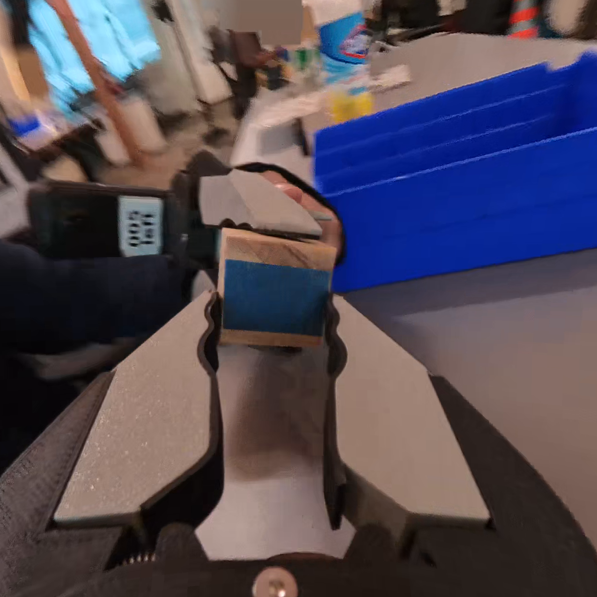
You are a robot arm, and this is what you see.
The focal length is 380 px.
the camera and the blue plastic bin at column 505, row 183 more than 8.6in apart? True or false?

True.

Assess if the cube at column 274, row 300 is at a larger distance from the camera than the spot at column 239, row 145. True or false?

False.

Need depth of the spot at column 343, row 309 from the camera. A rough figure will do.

I'd say 12cm.

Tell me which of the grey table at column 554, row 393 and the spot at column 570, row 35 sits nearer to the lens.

Should be the grey table at column 554, row 393.

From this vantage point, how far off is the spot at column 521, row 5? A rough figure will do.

Looks like 292cm.

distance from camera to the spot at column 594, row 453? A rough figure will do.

Roughly 20cm.

